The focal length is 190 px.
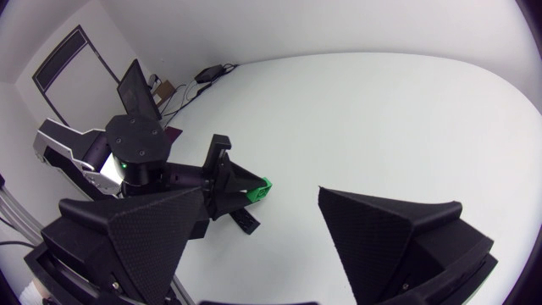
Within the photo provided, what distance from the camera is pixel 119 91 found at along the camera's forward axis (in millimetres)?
1169

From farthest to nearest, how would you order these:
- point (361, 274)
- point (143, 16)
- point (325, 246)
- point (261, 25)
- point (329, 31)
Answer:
point (143, 16) → point (261, 25) → point (329, 31) → point (325, 246) → point (361, 274)

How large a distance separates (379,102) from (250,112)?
1.320 ft

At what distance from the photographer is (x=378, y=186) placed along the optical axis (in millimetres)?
274

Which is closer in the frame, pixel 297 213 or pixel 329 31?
pixel 297 213

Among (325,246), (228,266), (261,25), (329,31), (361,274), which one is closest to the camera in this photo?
(361,274)

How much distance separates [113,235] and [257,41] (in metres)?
0.987

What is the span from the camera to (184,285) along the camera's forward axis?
298 millimetres

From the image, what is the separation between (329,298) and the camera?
19.3 cm

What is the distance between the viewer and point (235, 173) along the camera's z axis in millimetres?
246

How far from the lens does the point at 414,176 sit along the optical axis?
24.6cm

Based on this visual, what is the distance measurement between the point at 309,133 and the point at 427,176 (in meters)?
0.277

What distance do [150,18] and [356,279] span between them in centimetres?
188.8

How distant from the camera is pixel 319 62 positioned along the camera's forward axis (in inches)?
25.96

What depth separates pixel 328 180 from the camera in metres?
0.334

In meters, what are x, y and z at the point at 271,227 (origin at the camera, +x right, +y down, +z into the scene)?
(0.014, 0.152, 0.322)

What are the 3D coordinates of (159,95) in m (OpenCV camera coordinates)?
(-1.319, -0.599, 2.139)

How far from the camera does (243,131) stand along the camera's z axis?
57.4cm

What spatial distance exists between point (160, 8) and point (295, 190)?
59.34 inches

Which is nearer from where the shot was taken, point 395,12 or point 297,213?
point 297,213

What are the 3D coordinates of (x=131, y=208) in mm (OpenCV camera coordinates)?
(-44, 22, 50)

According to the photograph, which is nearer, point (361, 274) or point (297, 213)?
point (361, 274)

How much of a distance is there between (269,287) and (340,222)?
24.7 centimetres
